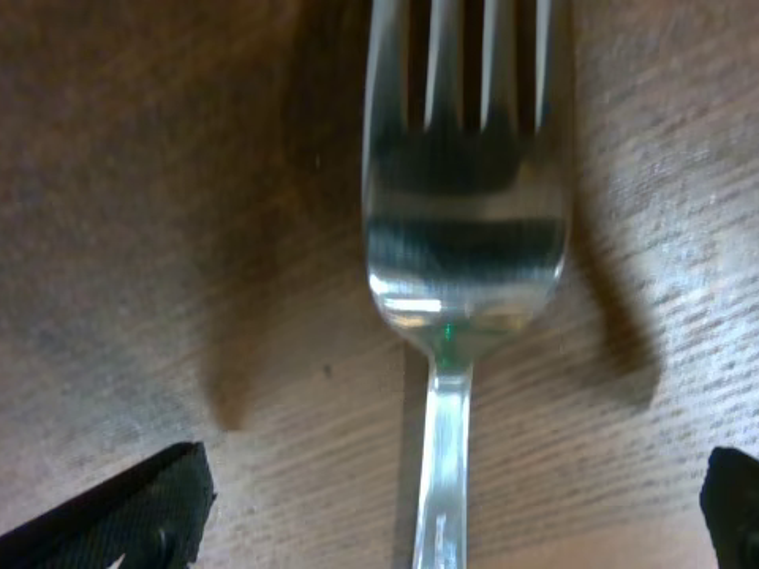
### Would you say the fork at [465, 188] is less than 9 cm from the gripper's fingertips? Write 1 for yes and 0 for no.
1

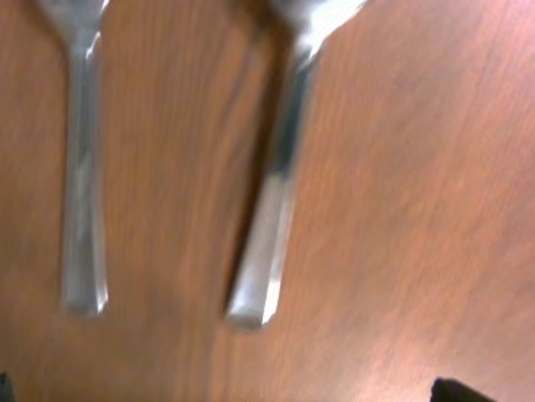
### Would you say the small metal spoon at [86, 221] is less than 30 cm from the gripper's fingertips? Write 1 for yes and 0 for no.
1

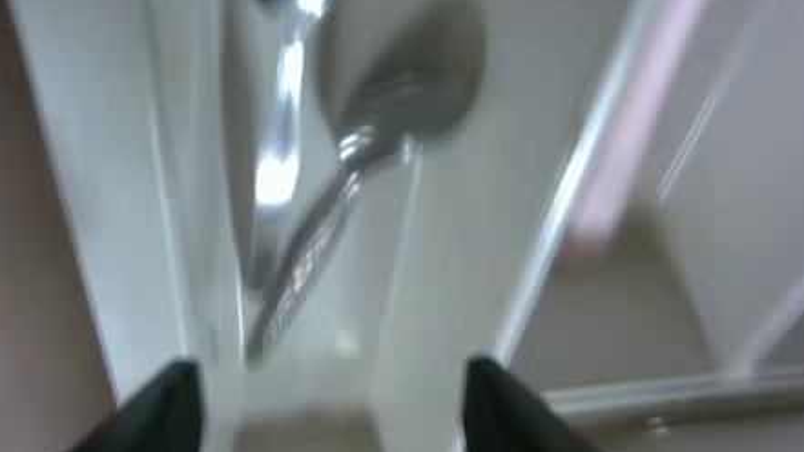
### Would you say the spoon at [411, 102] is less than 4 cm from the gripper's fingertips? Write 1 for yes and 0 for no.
0

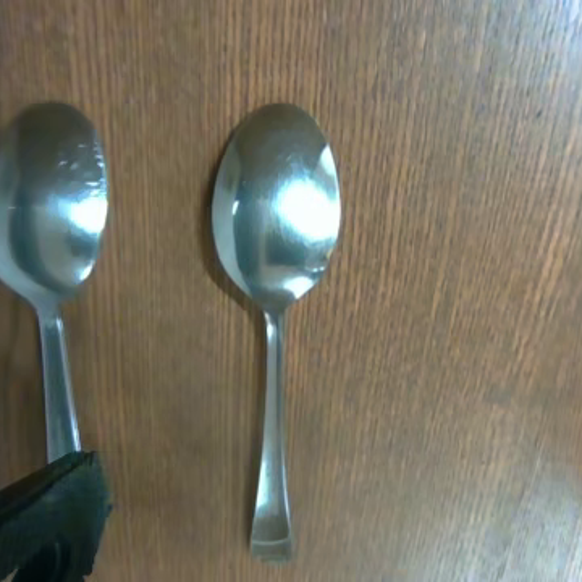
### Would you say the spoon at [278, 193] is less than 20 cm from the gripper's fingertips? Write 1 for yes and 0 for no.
1

